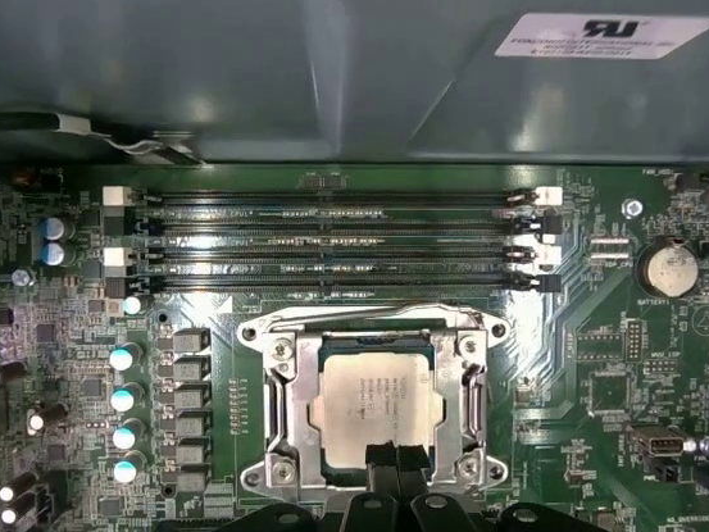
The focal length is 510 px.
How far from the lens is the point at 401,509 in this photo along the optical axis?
0.379 feet

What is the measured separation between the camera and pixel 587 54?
0.290 ft

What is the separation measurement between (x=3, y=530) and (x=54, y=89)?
17.1cm

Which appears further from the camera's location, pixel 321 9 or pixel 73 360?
pixel 73 360

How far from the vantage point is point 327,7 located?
0.249 ft

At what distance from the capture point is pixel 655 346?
0.649 feet

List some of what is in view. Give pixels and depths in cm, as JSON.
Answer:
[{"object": "motherboard", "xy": [595, 369], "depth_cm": 19.7}, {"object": "socket", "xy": [377, 400], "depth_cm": 18.7}]

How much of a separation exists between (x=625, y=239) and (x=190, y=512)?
0.655ft

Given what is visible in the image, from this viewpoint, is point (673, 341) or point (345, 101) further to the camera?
point (673, 341)

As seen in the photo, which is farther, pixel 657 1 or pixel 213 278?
pixel 213 278

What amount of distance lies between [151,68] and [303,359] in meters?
0.113

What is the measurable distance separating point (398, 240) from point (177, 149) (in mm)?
86

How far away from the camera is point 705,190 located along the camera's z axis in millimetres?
195

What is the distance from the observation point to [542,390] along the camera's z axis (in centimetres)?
19.7

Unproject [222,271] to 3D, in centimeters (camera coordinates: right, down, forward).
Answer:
(-4.9, 0.2, 19.0)

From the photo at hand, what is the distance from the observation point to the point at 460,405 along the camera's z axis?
189 mm

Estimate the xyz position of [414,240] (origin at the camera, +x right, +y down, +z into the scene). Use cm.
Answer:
(2.3, -1.0, 19.1)

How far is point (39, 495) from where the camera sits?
0.182 meters
